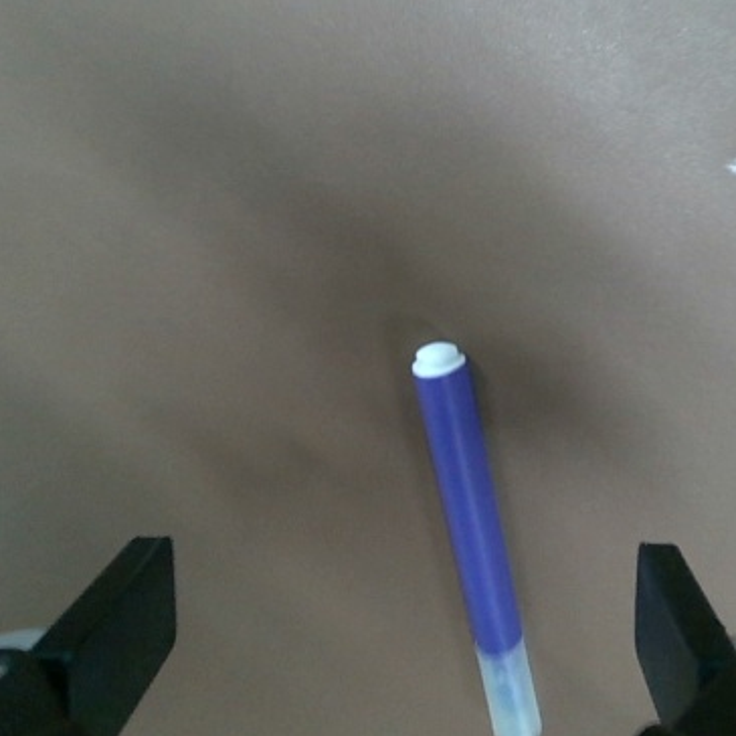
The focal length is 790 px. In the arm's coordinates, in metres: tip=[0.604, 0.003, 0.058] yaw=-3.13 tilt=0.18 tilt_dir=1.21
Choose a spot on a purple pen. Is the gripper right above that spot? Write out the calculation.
Purple pen: pixel (443, 381)
Where the gripper would land: (435, 426)
Error right in the image ≈ 0.003 m
Error up in the image ≈ 0.014 m
Image right, in the arm's axes = (cos(yaw), sin(yaw)) = (cos(-3.13), sin(-3.13)) = (-1.000, -0.012)
Image up, in the arm's axes = (-sin(yaw), cos(yaw)) = (0.012, -1.000)
Move = error right × image right + error up × image up = 0.003 × (-1.000, -0.012) + 0.014 × (0.012, -1.000) = (-0.003, -0.014) m
New position = tip + move = (0.604, 0.003) + (-0.003, -0.014) = (0.601, -0.011) m
Distance to move = √((-0.003)² + (-0.014)²) = 0.014 m
Lined up (within 0.02 m)? 0.014 < 0.02, so yes
